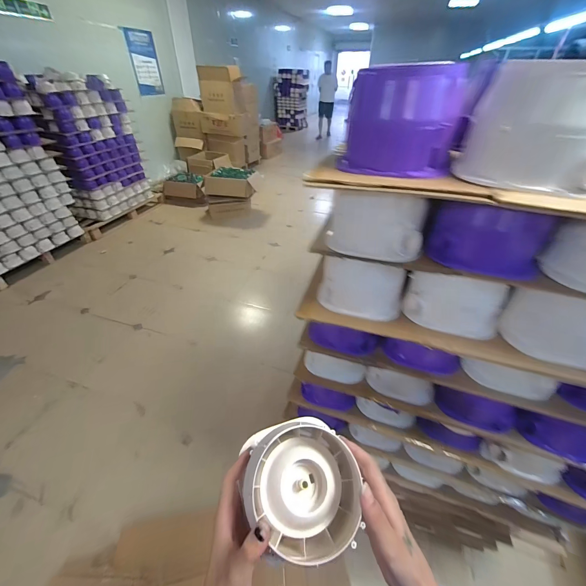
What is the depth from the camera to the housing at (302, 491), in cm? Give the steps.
Opposite edges: (305, 417), (305, 567)
Real span parallel to the image plane ≈ 18.1 cm
Apparent span = 567 − 417 = 150 px
Focal length ≈ 270 px
Distance = focal length × real span ÷ apparent span = 270 × 18.1 ÷ 150 = 32.6 cm
